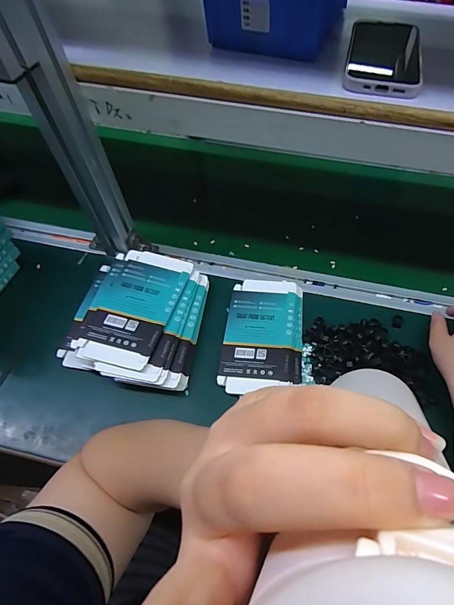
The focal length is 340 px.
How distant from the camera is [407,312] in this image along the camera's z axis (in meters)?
0.45

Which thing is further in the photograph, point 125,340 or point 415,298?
point 415,298

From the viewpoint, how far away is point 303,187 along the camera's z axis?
68.4 centimetres

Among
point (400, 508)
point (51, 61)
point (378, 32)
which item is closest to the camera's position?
point (400, 508)

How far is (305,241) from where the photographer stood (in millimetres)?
558

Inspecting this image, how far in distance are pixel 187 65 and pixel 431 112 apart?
0.48 meters

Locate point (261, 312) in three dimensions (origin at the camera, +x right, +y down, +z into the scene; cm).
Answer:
(5.0, 1.7, 46.9)

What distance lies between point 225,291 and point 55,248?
278 mm

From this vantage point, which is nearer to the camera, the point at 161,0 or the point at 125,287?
the point at 125,287

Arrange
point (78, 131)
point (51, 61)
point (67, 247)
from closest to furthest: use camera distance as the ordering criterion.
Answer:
point (51, 61)
point (78, 131)
point (67, 247)

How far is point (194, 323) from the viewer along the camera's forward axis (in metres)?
0.46

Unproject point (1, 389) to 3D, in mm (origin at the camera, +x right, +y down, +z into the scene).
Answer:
(-272, 112, 454)

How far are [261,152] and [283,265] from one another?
33.0cm

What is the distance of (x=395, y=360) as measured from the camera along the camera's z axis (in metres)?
0.40

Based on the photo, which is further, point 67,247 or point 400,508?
point 67,247

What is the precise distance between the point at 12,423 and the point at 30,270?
23.8cm

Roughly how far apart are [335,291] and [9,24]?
42.8cm

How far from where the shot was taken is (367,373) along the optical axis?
21.3 centimetres

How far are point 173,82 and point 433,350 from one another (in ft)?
1.33

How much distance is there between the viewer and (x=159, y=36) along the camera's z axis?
63.2 centimetres

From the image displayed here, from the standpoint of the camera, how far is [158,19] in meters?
0.62

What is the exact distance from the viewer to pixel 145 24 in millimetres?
615

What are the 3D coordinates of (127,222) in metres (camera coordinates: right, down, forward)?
(-0.138, -0.109, 0.540)
